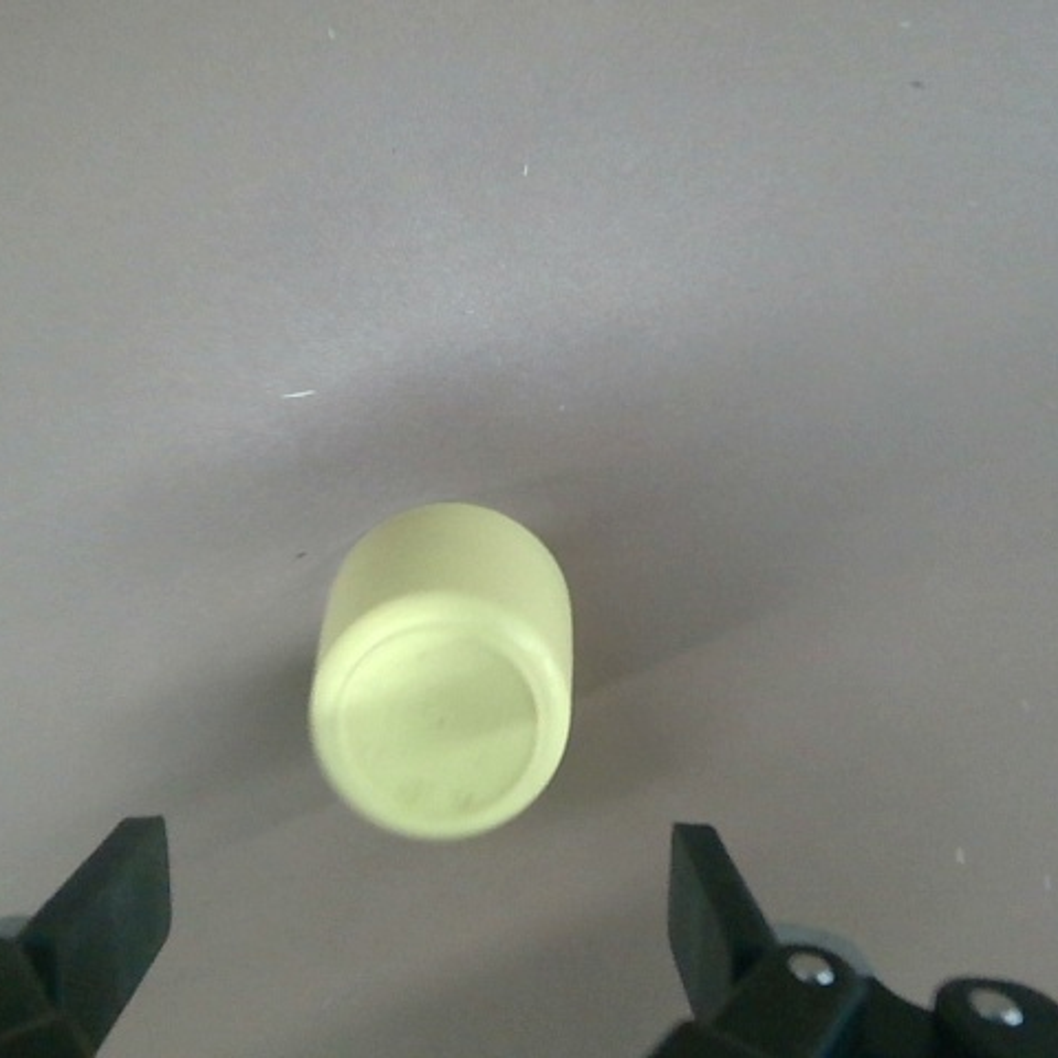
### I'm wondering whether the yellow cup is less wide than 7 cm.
yes

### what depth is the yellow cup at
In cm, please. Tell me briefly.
Roughly 17.9 cm from the viewpoint.

